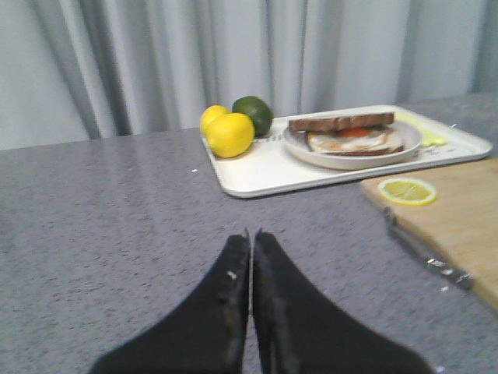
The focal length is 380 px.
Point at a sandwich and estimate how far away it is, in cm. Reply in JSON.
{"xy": [362, 134], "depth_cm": 55.1}
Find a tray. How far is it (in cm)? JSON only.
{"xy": [267, 171], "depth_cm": 52.5}
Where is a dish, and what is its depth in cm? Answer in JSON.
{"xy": [410, 139], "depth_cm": 55.2}
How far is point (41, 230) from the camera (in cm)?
42.9
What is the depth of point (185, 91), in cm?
70.0
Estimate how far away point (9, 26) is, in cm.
59.0
